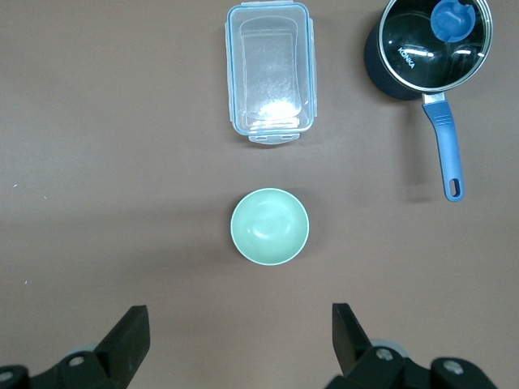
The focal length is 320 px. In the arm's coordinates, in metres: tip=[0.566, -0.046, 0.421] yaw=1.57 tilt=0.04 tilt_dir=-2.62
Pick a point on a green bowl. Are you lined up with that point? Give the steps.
Green bowl: pixel (269, 220)
Going straight down, the gripper lands at: (258, 210)
Error right in the image ~ 0.020 m
Error up in the image ~ -0.019 m
Image right, in the arm's axes = (cos(yaw), sin(yaw)) = (cos(1.57), sin(1.57)) = (0.001, 1.000)
Image up, in the arm's axes = (-sin(yaw), cos(yaw)) = (-1.000, 0.001)
Move = error right * image right + error up * image up = 0.020 * (0.001, 1.000) + (-0.019) * (-1.000, 0.001) = (0.019, 0.020) m
New position = tip + move = (0.566, -0.046) + (0.019, 0.020) = (0.585, -0.026) m
Length of the move = sqrt(0.019**2 + 0.020**2) = 0.028 m
Lined up (within 0.02 m)? 0.028 >= 0.02, so no
